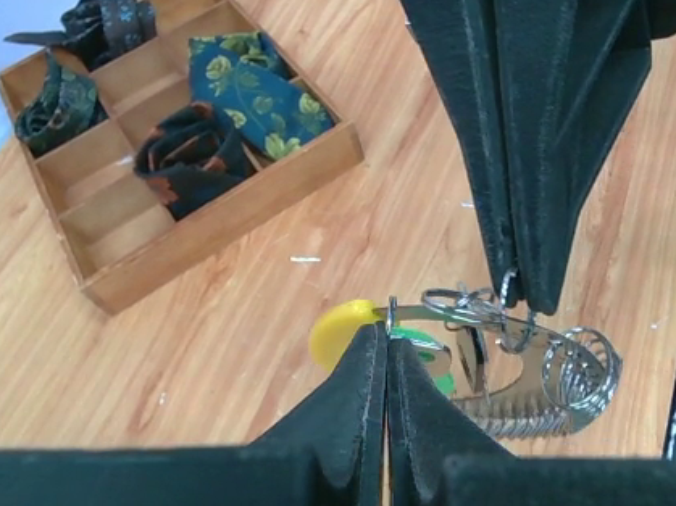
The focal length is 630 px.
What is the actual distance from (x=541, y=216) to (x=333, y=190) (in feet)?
1.435

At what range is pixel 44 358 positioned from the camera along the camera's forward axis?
0.545m

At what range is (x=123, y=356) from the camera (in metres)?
0.525

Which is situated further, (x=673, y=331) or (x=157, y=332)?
(x=157, y=332)

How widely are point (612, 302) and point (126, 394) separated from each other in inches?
14.83

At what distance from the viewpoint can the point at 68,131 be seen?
2.040 feet

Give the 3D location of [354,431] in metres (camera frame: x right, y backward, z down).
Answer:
(0.002, -0.085, 0.024)

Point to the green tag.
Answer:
[428,345]

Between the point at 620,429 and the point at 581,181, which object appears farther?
the point at 620,429

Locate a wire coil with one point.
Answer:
(554, 374)

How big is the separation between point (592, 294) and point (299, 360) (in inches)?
8.84

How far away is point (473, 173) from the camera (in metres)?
0.140

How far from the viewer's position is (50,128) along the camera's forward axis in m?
0.610

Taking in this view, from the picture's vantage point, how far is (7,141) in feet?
2.384

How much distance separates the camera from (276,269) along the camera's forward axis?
53.5 centimetres

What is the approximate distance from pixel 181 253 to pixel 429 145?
0.237 m

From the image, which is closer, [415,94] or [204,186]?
[204,186]

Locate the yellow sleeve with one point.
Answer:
[341,331]

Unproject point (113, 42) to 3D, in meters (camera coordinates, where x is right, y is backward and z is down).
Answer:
(-0.230, -0.672, -0.217)

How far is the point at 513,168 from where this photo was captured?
134 millimetres
